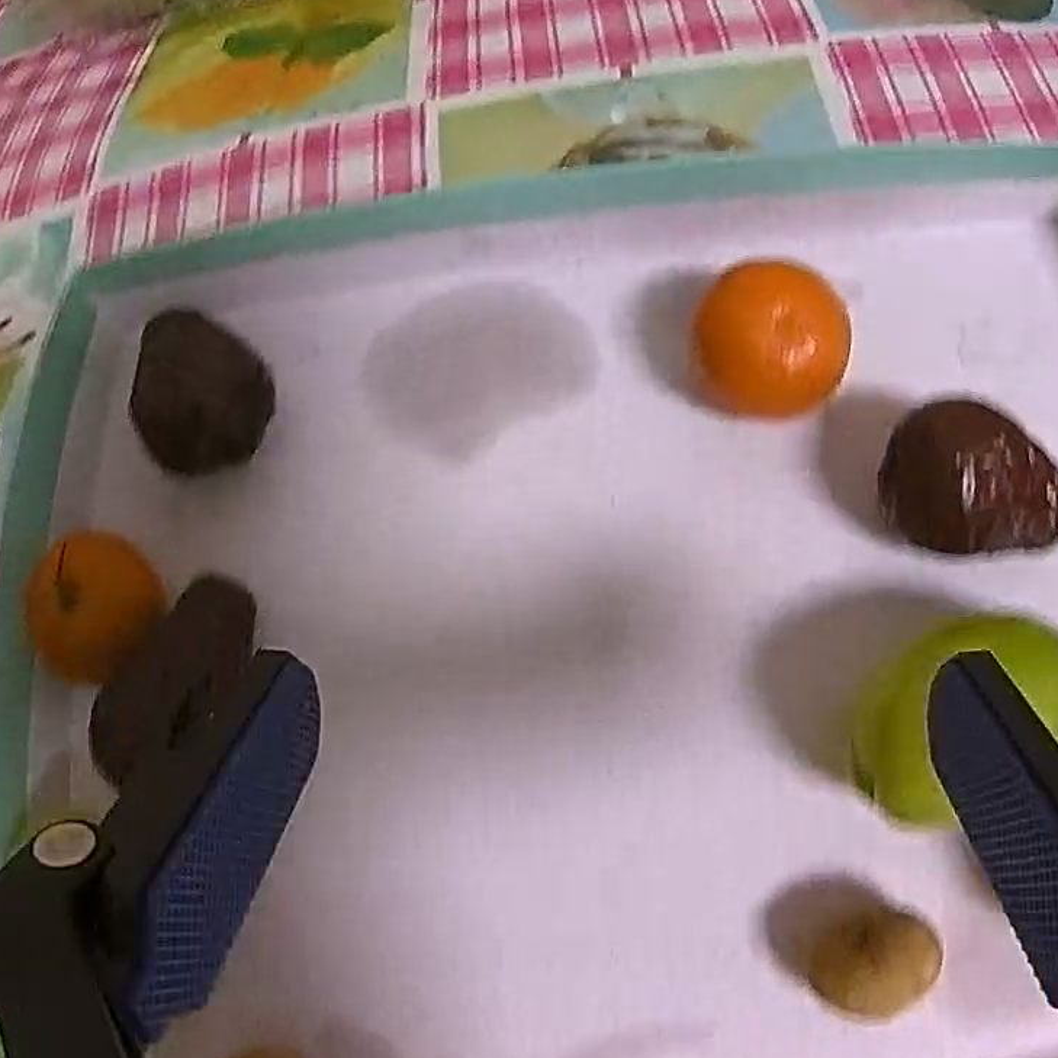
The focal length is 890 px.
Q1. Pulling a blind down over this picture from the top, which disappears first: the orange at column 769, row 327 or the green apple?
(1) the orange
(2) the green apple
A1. (1) the orange

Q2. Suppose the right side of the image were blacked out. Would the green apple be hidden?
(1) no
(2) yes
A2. (2) yes

